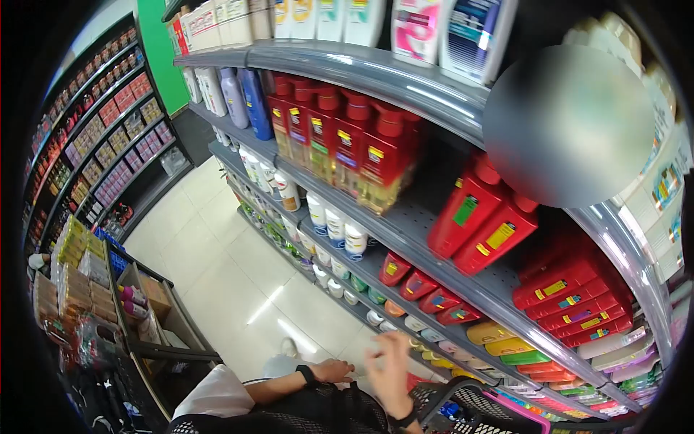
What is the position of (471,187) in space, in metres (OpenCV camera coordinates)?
(0.141, -0.047, 0.256)

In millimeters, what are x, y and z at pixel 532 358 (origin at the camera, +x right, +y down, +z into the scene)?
(502, 391, 407)

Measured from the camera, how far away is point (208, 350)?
1.032 meters

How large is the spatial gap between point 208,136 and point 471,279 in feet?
5.409

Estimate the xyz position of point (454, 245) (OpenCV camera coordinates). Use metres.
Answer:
(0.155, 0.034, 0.343)

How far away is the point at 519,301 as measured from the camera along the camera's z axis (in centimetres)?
33.3

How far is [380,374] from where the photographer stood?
0.980 ft

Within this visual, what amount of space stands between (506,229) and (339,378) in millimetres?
493

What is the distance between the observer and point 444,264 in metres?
0.387

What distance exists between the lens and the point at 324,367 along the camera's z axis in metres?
0.446

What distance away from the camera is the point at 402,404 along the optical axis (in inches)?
11.19

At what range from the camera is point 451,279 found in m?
0.394

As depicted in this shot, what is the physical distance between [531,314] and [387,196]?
379 millimetres

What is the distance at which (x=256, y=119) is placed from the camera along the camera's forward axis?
49.1 centimetres

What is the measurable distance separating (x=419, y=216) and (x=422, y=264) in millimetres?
97

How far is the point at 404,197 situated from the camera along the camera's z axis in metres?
0.467

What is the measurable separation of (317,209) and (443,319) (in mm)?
522

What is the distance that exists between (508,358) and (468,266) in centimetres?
49.3
